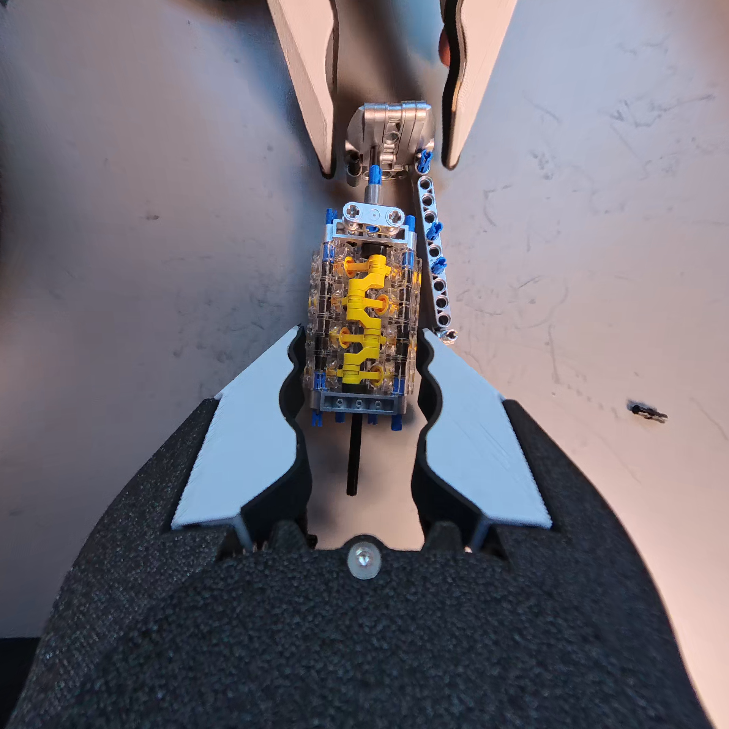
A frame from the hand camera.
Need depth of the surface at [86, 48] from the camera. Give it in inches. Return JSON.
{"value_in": 5.9}
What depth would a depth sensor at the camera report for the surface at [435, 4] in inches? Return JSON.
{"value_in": 6.3}
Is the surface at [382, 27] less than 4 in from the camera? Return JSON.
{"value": false}
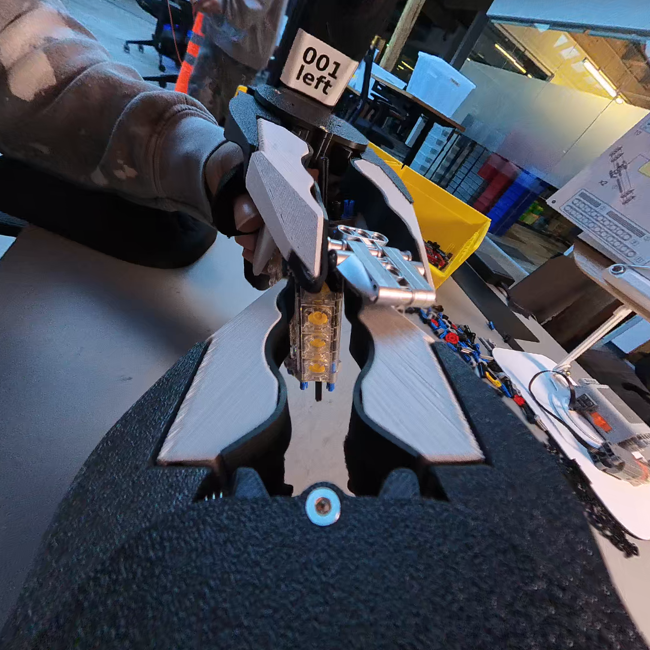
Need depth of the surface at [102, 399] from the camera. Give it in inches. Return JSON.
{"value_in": 6.9}
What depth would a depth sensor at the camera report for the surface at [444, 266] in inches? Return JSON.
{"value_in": 23.0}
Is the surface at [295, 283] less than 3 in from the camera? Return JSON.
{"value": false}
